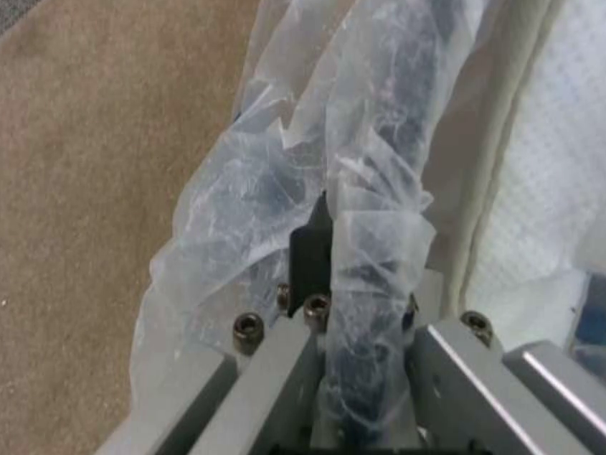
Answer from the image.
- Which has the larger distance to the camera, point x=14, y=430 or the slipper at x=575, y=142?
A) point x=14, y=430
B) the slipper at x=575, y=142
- A) point x=14, y=430
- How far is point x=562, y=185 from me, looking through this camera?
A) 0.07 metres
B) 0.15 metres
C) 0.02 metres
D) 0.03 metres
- B) 0.15 metres
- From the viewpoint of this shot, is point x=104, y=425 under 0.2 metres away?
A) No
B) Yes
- A) No
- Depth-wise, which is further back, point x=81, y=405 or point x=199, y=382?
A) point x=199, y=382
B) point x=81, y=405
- B) point x=81, y=405
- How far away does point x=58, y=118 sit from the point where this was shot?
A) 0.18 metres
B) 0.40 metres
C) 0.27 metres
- B) 0.40 metres
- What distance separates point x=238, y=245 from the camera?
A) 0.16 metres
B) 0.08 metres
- A) 0.16 metres
